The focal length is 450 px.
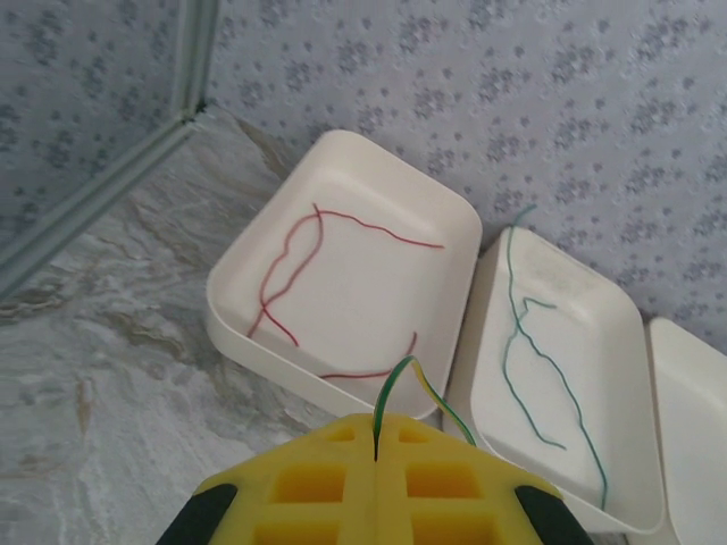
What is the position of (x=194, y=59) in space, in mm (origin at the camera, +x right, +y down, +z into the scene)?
(-243, -298, 617)

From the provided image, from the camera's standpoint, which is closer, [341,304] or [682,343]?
[341,304]

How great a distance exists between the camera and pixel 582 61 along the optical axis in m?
0.501

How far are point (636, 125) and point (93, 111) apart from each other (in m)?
0.631

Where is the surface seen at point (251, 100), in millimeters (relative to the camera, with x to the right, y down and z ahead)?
(-175, -258, 663)

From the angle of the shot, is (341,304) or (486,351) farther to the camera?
(486,351)

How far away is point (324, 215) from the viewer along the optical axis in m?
0.618

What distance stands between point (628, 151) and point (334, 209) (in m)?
0.388

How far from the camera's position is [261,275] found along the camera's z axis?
518mm

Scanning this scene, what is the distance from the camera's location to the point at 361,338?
1.734ft

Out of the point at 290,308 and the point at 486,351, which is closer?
the point at 290,308

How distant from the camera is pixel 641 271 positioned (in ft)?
2.207

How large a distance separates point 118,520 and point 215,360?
0.505ft

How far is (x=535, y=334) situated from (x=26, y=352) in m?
0.610

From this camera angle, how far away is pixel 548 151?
586 mm

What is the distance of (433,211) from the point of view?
2.165 feet

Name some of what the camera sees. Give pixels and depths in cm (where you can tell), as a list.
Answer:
- white tray (374, 296): 57.2 cm
- green-yellow wire (387, 392)

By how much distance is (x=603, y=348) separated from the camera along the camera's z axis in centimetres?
68.6
